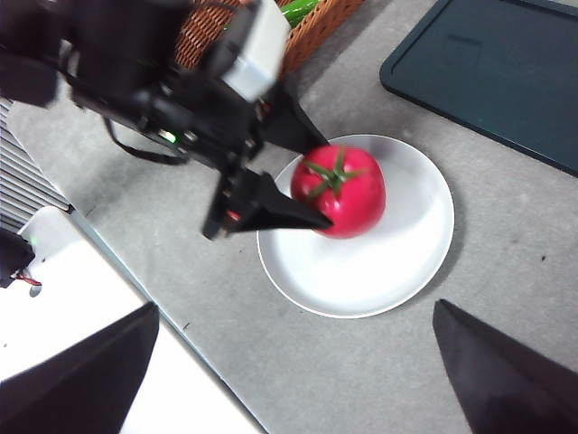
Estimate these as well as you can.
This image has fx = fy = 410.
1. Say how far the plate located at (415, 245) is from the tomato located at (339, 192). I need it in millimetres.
Somewhere around 106 millimetres.
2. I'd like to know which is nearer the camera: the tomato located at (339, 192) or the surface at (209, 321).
The tomato located at (339, 192) is nearer.
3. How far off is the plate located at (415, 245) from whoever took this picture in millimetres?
364 millimetres or so.
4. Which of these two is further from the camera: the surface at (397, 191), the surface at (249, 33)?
That would be the surface at (397, 191).
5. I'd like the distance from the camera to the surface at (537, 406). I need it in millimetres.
It's 77 millimetres away.
